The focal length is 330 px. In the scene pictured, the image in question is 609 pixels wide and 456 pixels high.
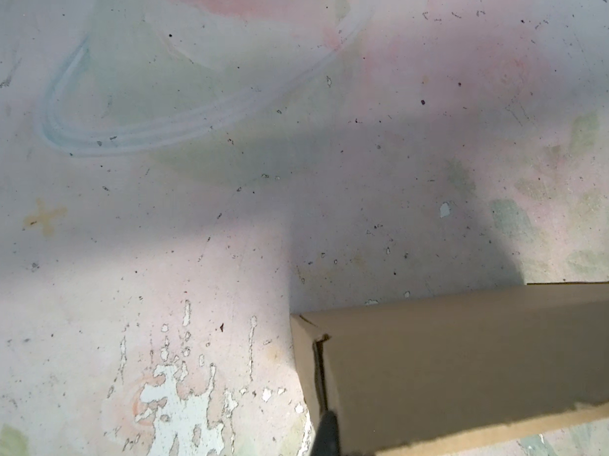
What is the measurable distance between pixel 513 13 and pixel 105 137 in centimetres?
36.4

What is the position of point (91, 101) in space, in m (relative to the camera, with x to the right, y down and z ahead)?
(-0.146, -0.082, 0.249)

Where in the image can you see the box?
[518, 371]

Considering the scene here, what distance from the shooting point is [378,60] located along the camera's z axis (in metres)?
0.277

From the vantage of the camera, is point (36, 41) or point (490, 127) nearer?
point (36, 41)

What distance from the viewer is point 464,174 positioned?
277 mm

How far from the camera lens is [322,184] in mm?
261

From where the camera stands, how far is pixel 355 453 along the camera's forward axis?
0.074 meters

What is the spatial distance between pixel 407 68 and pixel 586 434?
1.120 ft

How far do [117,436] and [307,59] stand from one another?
0.286m

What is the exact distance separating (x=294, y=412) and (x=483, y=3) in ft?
1.211

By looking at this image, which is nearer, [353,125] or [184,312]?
[184,312]

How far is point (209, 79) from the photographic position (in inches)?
10.21

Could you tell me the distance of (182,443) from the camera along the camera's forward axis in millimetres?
233

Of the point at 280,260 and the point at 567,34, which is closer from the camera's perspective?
the point at 280,260

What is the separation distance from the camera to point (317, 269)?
0.834 feet

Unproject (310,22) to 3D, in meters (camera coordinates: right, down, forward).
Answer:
(0.006, -0.156, 0.274)

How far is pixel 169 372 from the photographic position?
0.237m
